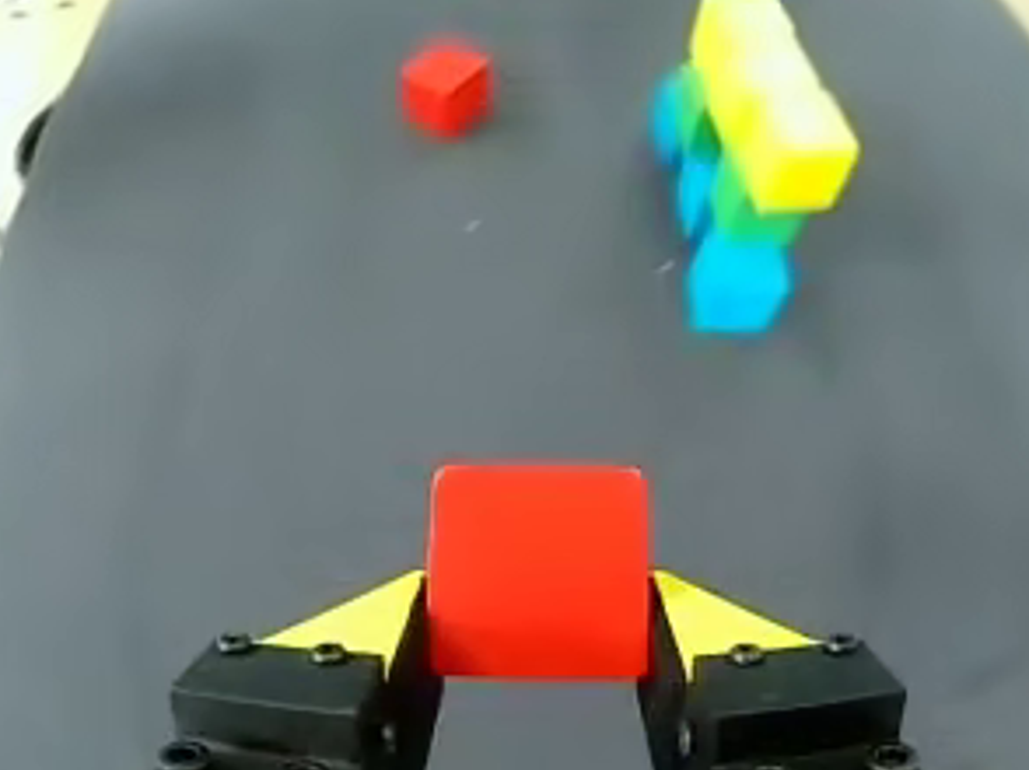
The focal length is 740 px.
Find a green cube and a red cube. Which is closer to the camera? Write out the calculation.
Green cube: at (740, 218), depth ~ 27.4 cm
Red cube: at (446, 78), depth ~ 33.1 cm
Compare the depths: 27.4 < 33.1
Answer: green cube
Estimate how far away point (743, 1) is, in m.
0.282
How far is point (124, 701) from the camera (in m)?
0.199
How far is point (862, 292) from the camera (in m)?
0.319
